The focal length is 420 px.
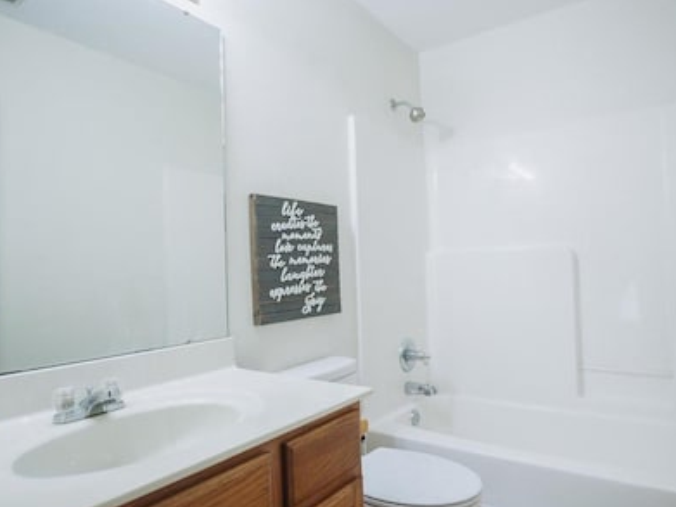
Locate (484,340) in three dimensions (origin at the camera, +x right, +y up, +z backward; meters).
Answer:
(0.85, -0.50, -2.37)

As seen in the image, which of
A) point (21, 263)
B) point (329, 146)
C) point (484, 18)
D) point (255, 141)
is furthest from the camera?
point (484, 18)

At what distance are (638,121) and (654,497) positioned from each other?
165cm

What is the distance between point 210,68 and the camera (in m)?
1.46

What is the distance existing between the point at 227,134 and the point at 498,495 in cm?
173

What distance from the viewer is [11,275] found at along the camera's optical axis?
3.31 ft

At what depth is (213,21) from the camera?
1493mm

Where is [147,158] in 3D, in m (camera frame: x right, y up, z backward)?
(-0.55, 0.28, -1.30)

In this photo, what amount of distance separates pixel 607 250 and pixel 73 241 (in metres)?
2.23

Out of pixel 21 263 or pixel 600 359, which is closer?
pixel 21 263

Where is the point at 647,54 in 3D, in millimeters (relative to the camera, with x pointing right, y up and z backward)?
(1526, 975, -1965)

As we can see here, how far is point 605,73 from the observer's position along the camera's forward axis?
6.81ft

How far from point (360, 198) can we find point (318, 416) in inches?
51.6

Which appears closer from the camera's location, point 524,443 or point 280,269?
point 280,269

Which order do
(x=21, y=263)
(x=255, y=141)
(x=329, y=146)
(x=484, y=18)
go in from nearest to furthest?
(x=21, y=263) → (x=255, y=141) → (x=329, y=146) → (x=484, y=18)

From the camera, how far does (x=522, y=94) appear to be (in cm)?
232

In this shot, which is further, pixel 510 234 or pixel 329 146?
pixel 510 234

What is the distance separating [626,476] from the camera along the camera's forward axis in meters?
1.41

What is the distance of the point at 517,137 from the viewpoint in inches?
91.8

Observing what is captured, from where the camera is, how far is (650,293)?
1926mm

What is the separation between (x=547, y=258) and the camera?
7.14 ft

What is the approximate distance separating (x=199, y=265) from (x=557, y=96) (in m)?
2.04

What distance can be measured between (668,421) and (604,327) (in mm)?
482
